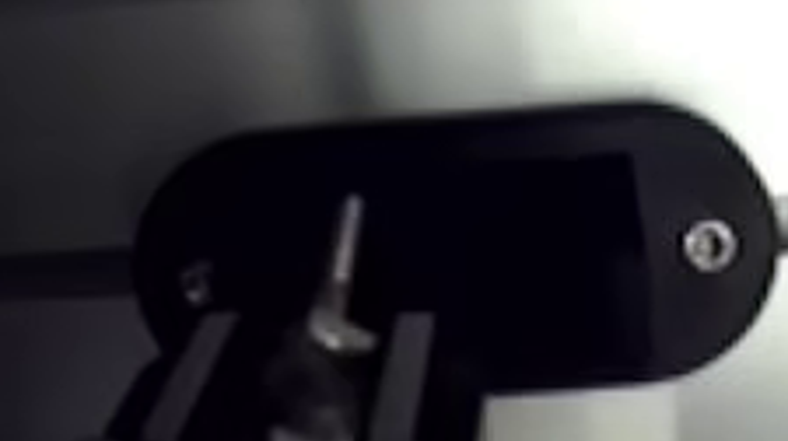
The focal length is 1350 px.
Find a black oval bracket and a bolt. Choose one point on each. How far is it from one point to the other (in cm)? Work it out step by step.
Black oval bracket: at (565, 229), depth ~ 20.9 cm
Bolt: at (712, 246), depth ~ 21.0 cm
Offset across the image ~ 2.3 cm
Depth offset = 21.0 - 20.9 = 0.1 cm
Straight-line distance = sqrt(offset across the image**2 + depth offset**2) = sqrt(2.3**2 + 0.1**2) = 2.3 cm
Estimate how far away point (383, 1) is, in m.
0.211
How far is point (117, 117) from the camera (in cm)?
21.5
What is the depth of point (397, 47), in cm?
21.3
